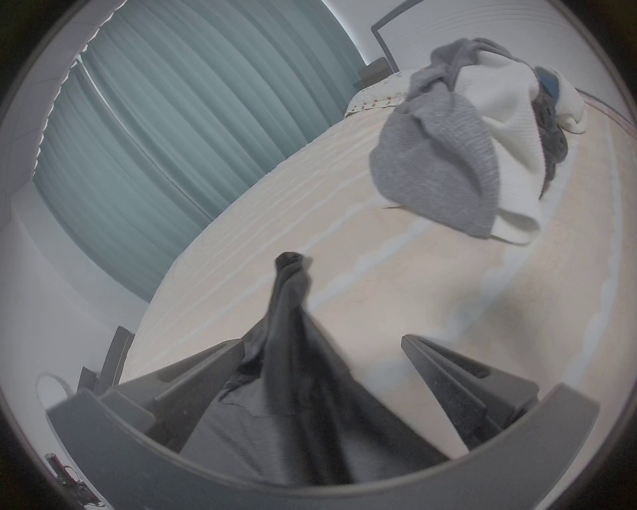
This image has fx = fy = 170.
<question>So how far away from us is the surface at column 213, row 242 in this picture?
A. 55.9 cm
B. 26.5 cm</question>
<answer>A</answer>
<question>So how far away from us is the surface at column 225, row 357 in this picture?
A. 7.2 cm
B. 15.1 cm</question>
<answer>A</answer>
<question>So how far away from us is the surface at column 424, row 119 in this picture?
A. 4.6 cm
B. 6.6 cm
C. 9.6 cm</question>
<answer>C</answer>
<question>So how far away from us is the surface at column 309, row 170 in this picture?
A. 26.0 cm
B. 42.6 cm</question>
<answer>B</answer>
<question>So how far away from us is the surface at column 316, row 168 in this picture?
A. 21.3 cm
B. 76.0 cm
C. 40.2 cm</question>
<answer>C</answer>
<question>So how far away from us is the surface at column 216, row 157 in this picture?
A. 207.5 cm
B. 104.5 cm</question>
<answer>B</answer>
